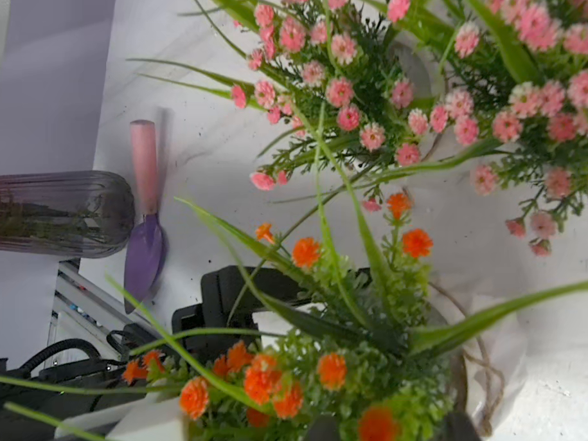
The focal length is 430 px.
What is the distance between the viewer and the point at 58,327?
75.4 cm

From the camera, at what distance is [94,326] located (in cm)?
67.6

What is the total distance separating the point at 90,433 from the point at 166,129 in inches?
18.29

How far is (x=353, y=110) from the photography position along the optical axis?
0.600 ft

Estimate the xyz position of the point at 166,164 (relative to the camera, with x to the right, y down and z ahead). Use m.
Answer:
(-0.145, -0.064, 0.560)

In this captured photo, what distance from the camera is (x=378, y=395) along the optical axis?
13.1 centimetres

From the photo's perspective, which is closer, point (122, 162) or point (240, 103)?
point (240, 103)

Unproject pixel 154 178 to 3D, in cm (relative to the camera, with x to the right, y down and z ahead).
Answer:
(-15.7, -4.9, 55.9)

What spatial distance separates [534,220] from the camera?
145 millimetres

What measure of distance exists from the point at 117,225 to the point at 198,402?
509 millimetres

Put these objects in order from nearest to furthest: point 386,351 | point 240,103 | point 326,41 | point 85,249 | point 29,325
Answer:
point 386,351, point 326,41, point 240,103, point 85,249, point 29,325

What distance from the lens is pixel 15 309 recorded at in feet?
2.43

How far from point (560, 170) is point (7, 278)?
0.77 metres

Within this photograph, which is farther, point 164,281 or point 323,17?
point 164,281

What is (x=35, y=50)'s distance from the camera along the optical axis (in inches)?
25.46

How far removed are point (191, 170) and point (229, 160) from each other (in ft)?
0.22

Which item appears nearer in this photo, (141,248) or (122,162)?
(141,248)

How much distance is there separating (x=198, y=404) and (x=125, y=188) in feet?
1.70

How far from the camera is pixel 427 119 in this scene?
0.17m

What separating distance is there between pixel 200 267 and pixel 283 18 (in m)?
0.35

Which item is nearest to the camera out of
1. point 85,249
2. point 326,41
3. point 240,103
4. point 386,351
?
point 386,351

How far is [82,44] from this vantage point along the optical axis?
2.210ft

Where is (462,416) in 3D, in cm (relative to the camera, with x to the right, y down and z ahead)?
(3.5, 3.8, 8.7)
